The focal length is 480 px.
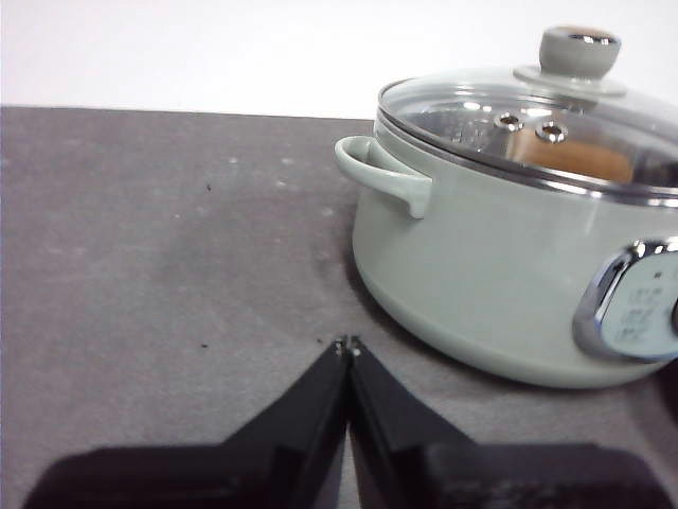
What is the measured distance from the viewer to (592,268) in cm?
23.5

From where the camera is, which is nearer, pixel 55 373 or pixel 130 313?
pixel 55 373

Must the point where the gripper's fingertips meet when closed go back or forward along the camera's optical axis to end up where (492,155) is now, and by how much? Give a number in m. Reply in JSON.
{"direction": "forward", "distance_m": 0.107}

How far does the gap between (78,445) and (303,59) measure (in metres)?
0.640

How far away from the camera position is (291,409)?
0.090 m

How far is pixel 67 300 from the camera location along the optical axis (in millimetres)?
327

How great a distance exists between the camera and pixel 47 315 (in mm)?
312

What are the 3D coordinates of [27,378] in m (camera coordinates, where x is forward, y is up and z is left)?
(0.267, -0.068, 0.177)

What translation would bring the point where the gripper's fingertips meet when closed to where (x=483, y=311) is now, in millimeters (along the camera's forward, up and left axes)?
(132, -4, -75)

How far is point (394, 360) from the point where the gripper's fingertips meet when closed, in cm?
18.6

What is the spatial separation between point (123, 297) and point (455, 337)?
226mm

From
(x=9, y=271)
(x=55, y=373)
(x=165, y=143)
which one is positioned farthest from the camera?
(x=165, y=143)

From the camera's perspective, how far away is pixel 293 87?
0.756 meters

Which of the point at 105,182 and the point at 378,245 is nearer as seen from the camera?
the point at 378,245

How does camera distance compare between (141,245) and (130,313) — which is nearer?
(130,313)

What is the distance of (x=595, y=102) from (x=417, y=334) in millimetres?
183

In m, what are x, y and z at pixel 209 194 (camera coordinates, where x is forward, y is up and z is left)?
(0.496, 0.062, 0.142)

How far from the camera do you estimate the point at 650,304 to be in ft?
0.788

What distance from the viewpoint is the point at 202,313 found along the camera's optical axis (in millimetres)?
331

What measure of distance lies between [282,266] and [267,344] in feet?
0.307

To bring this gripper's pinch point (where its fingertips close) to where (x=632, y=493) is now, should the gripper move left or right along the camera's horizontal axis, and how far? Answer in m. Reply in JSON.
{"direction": "right", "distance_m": 0.031}

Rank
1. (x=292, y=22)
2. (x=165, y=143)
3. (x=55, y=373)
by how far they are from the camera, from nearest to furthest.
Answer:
(x=55, y=373), (x=165, y=143), (x=292, y=22)

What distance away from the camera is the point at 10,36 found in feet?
2.093

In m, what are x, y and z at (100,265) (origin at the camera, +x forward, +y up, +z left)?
(0.366, -0.008, 0.187)

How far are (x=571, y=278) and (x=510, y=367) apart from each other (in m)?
0.068

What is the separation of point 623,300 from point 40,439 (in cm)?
29.4

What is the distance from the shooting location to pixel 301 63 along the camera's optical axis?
0.739m
